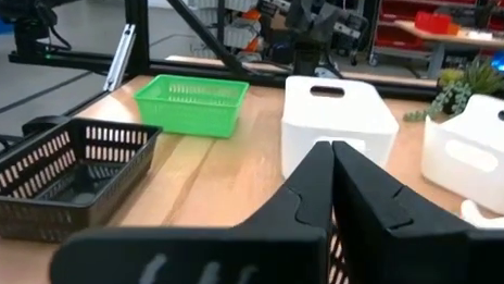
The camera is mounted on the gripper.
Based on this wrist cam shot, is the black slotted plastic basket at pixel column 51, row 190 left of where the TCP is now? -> Yes
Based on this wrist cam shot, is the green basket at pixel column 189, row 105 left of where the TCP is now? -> Yes
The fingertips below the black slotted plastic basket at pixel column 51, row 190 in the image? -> No
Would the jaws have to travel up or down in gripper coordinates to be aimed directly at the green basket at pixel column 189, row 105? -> Down
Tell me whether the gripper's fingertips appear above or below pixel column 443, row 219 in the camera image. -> Above
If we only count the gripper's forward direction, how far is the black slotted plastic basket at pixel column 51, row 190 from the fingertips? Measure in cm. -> Approx. 20.0 centimetres
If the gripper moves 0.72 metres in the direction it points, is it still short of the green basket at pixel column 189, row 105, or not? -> No
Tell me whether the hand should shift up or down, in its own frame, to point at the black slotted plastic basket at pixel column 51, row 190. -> Down
